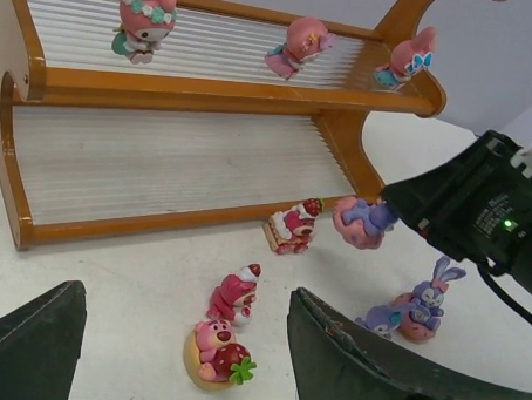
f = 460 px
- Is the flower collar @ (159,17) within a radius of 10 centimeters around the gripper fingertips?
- No
